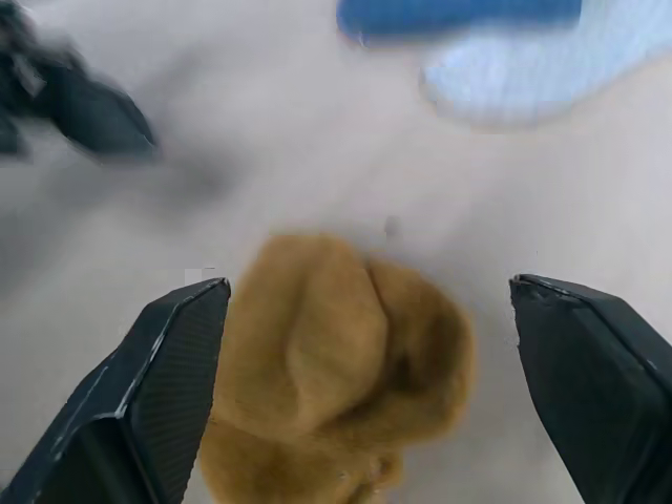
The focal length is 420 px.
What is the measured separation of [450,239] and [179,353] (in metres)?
0.129

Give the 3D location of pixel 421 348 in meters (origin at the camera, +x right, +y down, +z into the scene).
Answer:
(0.030, 0.032, 0.137)

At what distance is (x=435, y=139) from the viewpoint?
207 mm

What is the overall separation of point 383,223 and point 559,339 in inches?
4.46

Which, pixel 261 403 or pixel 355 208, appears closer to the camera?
pixel 261 403

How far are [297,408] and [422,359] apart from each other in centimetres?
4.3

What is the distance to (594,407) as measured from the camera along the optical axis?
6.6 centimetres

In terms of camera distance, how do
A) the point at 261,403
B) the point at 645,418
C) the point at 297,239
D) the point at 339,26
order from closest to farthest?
the point at 645,418 < the point at 261,403 < the point at 297,239 < the point at 339,26

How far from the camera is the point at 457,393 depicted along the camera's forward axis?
12.2cm

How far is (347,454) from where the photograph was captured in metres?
0.124

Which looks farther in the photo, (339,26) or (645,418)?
(339,26)

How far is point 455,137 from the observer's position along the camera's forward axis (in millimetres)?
205

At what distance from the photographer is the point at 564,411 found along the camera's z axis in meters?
0.074

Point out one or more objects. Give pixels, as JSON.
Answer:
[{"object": "sock", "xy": [337, 368]}]

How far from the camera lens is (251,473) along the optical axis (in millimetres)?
120

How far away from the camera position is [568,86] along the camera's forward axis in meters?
0.197

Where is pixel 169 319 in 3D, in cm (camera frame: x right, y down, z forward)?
(-2.7, 1.2, 7.0)
